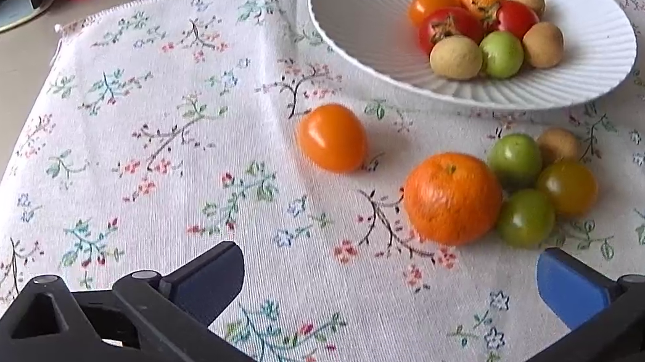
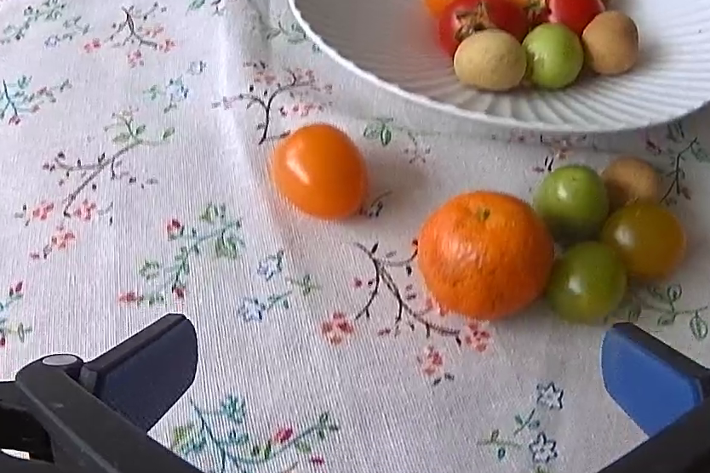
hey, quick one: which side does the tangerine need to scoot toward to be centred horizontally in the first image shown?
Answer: left
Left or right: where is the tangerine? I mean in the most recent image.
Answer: right
